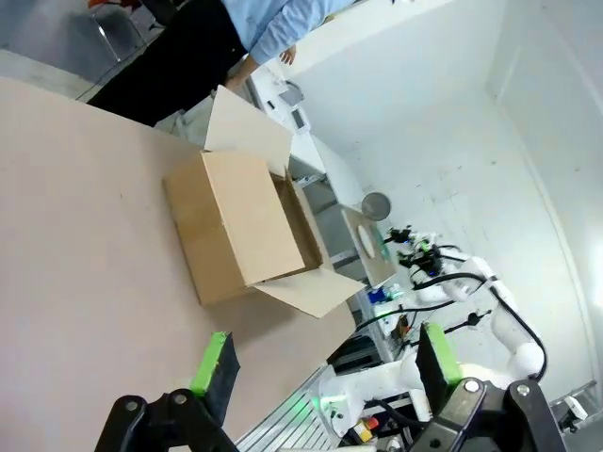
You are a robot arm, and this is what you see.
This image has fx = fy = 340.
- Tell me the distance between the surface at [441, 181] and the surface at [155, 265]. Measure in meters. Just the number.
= 3.16
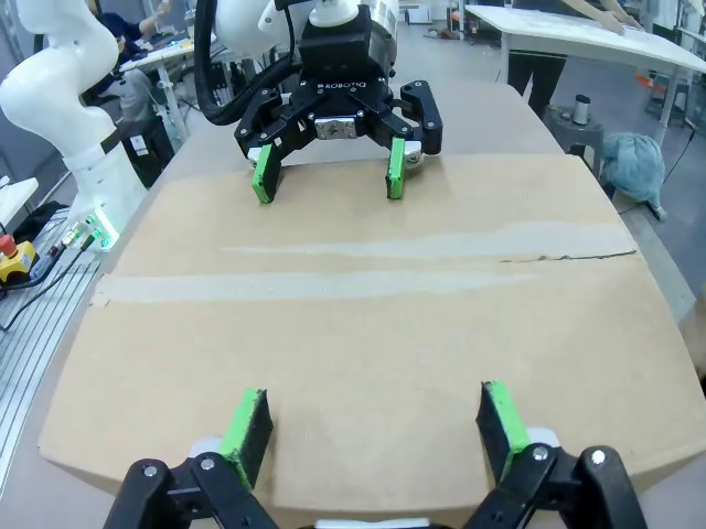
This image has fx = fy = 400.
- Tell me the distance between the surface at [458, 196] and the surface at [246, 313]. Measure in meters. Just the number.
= 0.16
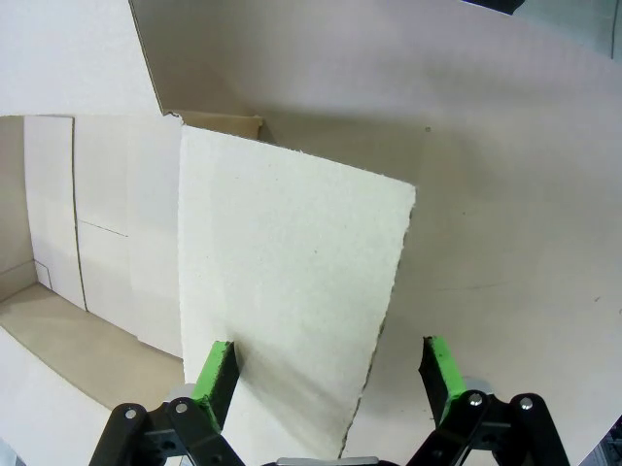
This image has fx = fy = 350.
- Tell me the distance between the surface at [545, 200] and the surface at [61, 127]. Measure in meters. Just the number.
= 0.47
